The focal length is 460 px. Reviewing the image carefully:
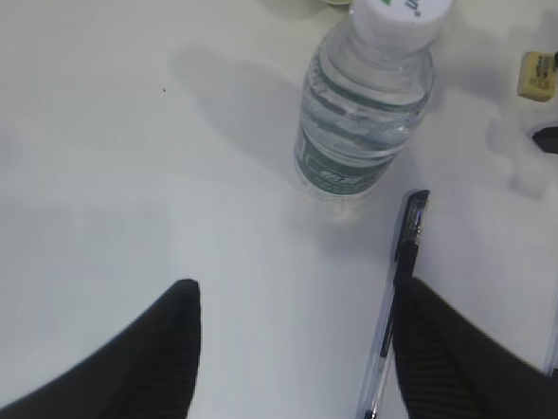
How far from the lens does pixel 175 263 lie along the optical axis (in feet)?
0.987

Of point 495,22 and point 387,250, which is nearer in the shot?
point 387,250

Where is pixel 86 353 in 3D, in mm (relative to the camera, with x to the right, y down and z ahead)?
(-114, 85, 286)

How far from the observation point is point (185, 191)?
1.025 feet

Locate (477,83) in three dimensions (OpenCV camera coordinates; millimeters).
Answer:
(146, -93, 340)

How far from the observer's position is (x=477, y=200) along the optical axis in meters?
0.318

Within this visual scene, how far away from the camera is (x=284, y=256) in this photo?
0.998 ft

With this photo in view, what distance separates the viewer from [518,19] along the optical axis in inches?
13.99

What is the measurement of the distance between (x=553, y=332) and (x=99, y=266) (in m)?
0.289

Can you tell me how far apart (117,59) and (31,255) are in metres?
0.146

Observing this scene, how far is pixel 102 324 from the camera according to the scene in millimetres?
290

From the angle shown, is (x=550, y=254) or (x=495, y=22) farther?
(x=495, y=22)

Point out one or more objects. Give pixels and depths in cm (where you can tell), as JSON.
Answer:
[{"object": "pen", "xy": [394, 308]}, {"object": "bottle", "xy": [369, 100], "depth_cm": 18.8}]

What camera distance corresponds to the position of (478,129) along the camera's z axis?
33.1cm

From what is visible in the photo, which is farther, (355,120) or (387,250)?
(387,250)

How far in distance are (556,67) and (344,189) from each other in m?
0.195

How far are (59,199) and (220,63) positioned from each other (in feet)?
0.473

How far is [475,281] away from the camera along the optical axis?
0.304 metres
